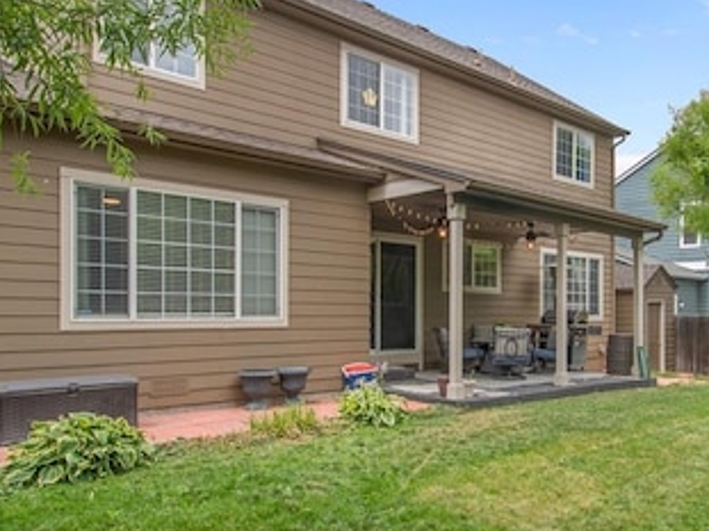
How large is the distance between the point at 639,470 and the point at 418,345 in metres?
6.40

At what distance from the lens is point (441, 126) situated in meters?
11.0

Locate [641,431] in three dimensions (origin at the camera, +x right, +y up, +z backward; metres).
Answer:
(2.89, -1.68, -6.00)

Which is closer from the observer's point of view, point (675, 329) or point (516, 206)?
point (516, 206)

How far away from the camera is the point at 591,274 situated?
13037mm

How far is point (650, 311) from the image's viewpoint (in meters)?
13.4

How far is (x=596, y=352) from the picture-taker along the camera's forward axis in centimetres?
1247

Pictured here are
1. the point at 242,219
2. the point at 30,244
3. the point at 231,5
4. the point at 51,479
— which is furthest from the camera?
the point at 242,219

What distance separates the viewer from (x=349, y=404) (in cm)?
663

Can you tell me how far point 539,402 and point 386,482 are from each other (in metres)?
4.15

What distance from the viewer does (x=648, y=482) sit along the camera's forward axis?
4386 mm

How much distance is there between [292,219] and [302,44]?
281cm

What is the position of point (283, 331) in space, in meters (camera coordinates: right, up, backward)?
(-0.79, -0.82, -8.10)

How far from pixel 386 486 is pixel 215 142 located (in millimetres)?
4419

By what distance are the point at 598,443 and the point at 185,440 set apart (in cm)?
364

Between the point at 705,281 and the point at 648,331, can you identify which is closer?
the point at 648,331

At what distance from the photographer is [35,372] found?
6602 mm

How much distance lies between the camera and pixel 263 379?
7.60m

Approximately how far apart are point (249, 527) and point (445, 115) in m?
8.69

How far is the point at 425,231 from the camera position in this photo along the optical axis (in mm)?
10701

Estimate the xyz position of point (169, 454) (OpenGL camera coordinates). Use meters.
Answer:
(-1.40, -1.51, -5.41)

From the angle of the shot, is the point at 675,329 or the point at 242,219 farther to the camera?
the point at 675,329

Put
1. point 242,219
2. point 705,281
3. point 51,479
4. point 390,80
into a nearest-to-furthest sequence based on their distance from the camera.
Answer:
point 51,479, point 242,219, point 390,80, point 705,281
